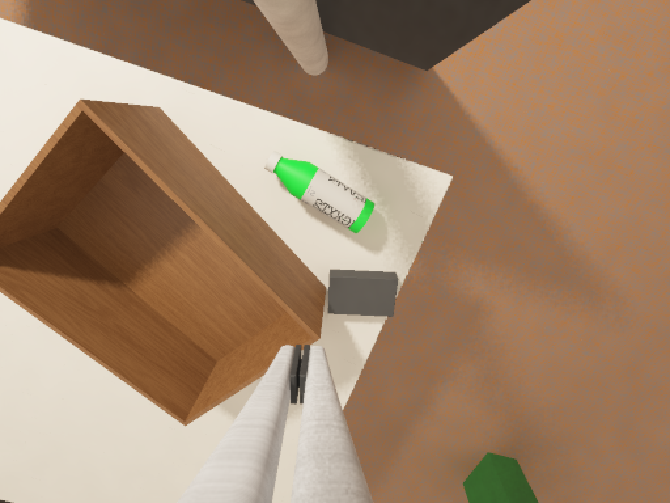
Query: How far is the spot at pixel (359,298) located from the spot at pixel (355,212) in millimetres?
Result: 159 mm
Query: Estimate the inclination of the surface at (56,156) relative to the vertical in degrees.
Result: 0 deg
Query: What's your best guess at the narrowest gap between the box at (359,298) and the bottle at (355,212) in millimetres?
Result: 79 mm
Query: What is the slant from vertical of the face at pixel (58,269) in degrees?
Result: 0 deg
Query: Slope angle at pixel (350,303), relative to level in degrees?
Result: 0 deg
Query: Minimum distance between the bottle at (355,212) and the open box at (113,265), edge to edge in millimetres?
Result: 67 mm
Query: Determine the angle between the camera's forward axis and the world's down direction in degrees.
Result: 23 deg
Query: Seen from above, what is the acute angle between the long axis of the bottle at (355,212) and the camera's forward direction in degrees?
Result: 63 deg
